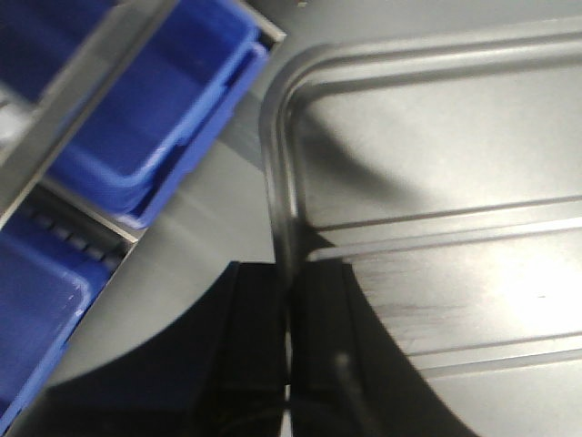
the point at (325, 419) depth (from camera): 7 cm
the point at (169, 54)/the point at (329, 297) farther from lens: The point at (169, 54)
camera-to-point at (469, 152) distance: 13 cm
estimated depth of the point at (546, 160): 13 cm
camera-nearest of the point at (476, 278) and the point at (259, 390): The point at (259, 390)
